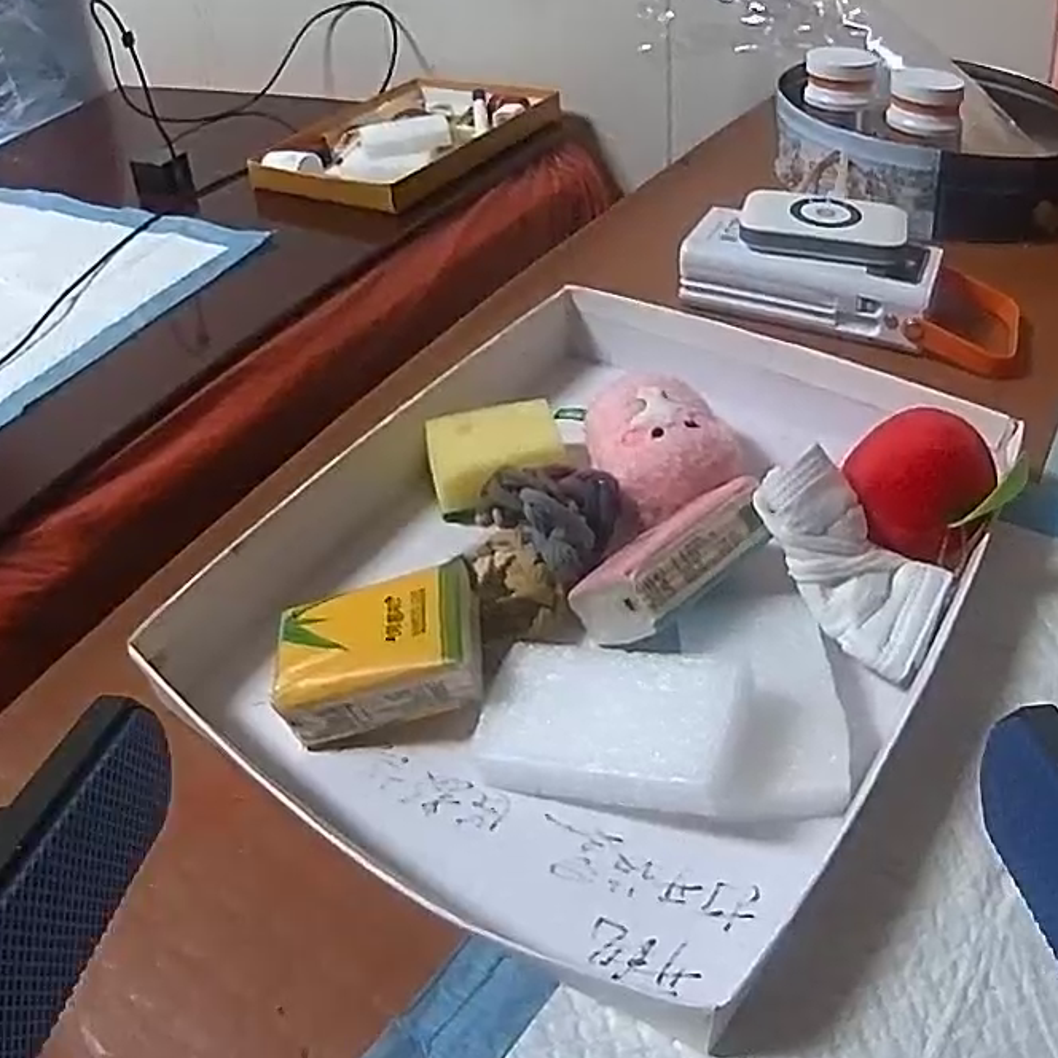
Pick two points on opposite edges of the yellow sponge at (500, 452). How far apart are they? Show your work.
Real span ≈ 6.2 cm
Edge pixels: (429, 471), (564, 436)
Span in the image = √((564 - 429)² + (471 - 436)²) = 139 px
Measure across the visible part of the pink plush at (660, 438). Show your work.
Real span ≈ 5.3 cm
Edge pixels: (607, 471), (709, 409)
Span in the image = √((709 - 607)² + (471 - 409)²) = 119 px
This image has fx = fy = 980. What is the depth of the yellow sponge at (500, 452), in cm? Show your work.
Depth = focal length · real span / span in the image = 980 · 6.2 / 139 = 43.7 cm
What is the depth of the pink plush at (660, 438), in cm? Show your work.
Depth = focal length · real span / span in the image = 980 · 5.3 / 119 = 43.6 cm
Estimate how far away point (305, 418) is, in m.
0.736
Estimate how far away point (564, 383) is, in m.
0.521
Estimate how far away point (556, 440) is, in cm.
43.4
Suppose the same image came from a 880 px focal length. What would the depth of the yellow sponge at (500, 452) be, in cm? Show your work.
Depth = focal length · real span / span in the image = 880 · 6.2 / 139 = 39.3 cm
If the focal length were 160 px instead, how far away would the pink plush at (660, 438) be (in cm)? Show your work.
Depth = focal length · real span / span in the image = 160 · 5.3 / 119 = 7.1 cm
